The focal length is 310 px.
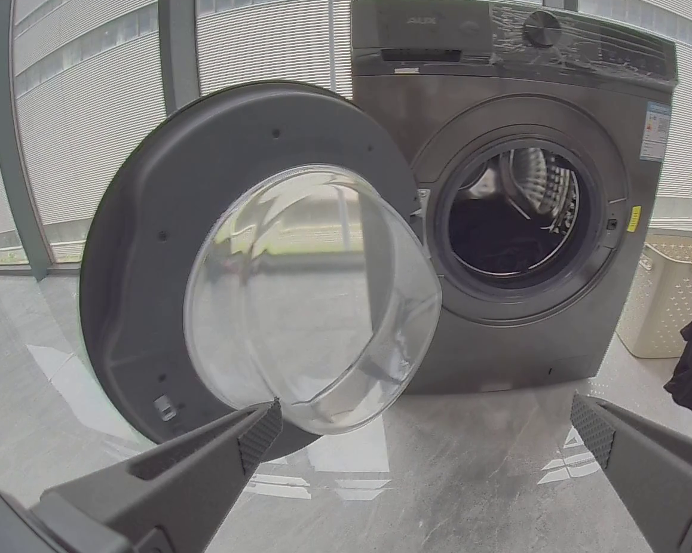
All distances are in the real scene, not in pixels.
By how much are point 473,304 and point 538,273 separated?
165mm

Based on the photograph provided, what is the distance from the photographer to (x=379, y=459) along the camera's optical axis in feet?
2.029

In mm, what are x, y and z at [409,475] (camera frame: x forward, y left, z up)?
(576, -112, -414)

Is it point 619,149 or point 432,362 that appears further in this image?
point 432,362

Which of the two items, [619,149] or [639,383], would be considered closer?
[619,149]

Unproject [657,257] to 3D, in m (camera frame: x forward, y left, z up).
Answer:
(0.539, -0.787, 0.030)

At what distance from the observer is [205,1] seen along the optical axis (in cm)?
95.5

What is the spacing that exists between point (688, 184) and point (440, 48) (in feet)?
5.617

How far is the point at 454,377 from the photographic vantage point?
692 mm

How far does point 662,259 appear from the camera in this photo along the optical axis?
0.522 meters

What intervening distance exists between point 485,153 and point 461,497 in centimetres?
64.2

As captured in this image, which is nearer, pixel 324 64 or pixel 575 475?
pixel 575 475

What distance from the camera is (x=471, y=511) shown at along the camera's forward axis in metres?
0.482

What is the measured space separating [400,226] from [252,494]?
2.035 ft

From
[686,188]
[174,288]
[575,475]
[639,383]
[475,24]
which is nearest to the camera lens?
[174,288]

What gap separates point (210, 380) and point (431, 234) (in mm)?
406

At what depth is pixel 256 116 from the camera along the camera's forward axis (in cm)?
24.5

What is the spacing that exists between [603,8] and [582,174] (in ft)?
3.482

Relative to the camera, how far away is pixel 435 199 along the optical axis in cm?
49.6

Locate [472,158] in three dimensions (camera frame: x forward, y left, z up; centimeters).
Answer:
(44.5, -19.9, 19.0)

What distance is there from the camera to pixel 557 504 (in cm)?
43.7

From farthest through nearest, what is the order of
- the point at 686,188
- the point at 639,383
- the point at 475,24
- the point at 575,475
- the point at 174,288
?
the point at 686,188, the point at 639,383, the point at 575,475, the point at 475,24, the point at 174,288

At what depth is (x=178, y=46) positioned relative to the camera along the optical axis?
974mm
